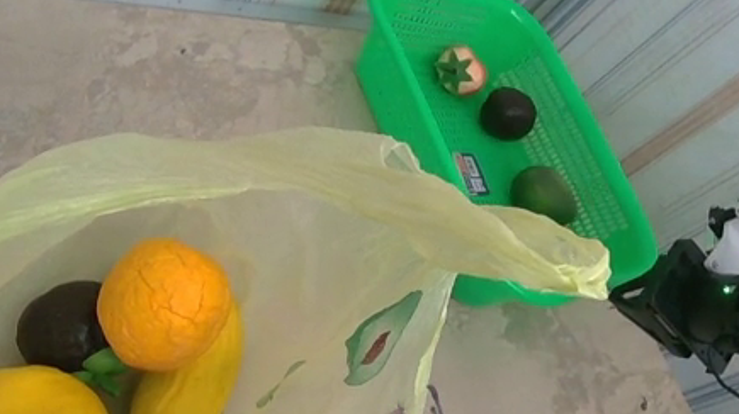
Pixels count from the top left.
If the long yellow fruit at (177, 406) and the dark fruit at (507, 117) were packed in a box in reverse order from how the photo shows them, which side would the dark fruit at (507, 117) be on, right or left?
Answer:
Left.
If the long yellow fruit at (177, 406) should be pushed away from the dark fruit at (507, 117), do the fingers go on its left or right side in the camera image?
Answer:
Right.
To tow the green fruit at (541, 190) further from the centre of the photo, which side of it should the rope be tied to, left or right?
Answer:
Right.
